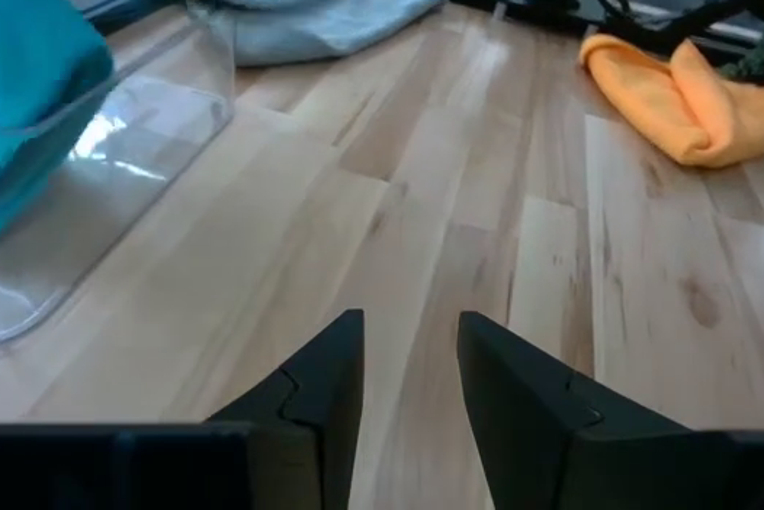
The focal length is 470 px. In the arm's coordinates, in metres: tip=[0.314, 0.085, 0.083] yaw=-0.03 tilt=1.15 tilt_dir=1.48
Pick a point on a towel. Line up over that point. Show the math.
Towel: pixel (713, 119)
Going straight down, the gripper lands at: (373, 486)
Gap right in the picture ≈ 0.272 m
Gap up in the picture ≈ 0.278 m
Picture right, in the arm's axes = (cos(yaw), sin(yaw)) = (cos(-0.03), sin(-0.03)) = (1.000, -0.030)
Picture up, in the arm's axes = (-sin(yaw), cos(yaw)) = (0.030, 1.000)
Move = gap right · picture right + gap up · picture up = 0.272 · (1.000, -0.030) + 0.278 · (0.030, 1.000) = (0.280, 0.270) m
Target = tip + move = (0.314, 0.085) + (0.280, 0.270) = (0.594, 0.355) m
Length of the move = √(0.280² + 0.270²) = 0.389 m
Lined up to begin with (within 0.02 m)? 0.389 ≥ 0.02, so no
